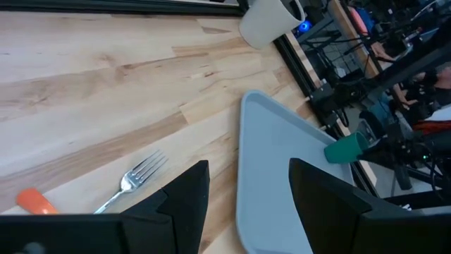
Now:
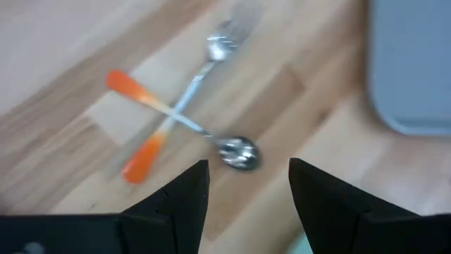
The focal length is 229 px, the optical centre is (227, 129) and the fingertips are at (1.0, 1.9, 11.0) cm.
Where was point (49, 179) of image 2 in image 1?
out of view
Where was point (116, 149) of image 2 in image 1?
out of view
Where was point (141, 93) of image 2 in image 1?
[47, 211]
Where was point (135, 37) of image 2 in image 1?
[60, 165]
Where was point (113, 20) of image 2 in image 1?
[46, 150]
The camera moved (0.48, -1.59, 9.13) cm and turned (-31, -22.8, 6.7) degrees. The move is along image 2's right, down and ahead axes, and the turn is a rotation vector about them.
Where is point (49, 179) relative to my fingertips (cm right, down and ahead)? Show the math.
Match in image 1: out of view, so can't triangulate
Depth by eye ~ 19.4 cm
Right of the camera ~ -15.3 cm
Down from the camera ~ 4.3 cm
From the fingertips = (right, down, depth) - fingertips = (-15.3, 4.3, 19.4) - (1.0, 1.9, 11.0) = (-16.3, 2.4, 8.4) cm
Between the fingers? no
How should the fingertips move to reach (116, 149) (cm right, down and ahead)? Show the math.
Match in image 1: out of view, so can't triangulate
Depth by eye ~ 20.7 cm
Right of the camera = (x - centre x) * depth / focal length = (116 - 227) * 20.7 / 229 = -10.0 cm
Down from the camera = (y - centre y) * depth / focal length = (149 - 129) * 20.7 / 229 = 1.8 cm
From the fingertips = (right, down, depth) - fingertips = (-10.0, 1.8, 20.7) - (1.0, 1.9, 11.0) = (-11.0, -0.1, 9.7) cm
Between the fingers? no
